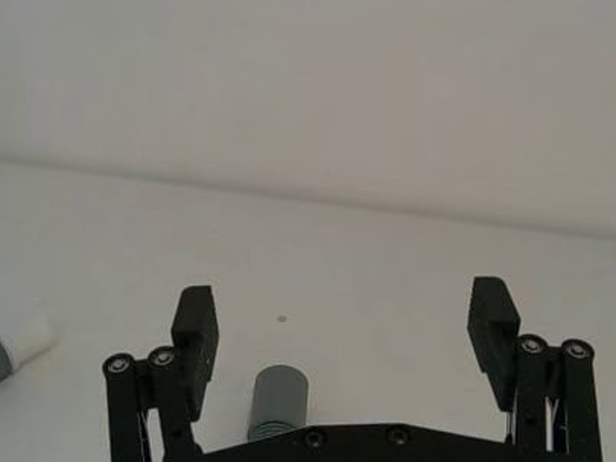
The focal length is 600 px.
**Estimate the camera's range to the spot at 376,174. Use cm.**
45.2 cm from the camera.

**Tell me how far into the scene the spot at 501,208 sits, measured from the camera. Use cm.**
44.6 cm, roughly.

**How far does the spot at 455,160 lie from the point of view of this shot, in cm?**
That's 43.1 cm.

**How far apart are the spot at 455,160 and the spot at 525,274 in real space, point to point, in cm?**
approx 9.5 cm

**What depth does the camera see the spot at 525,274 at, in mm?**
It's 404 mm away.

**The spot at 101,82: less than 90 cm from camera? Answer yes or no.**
yes

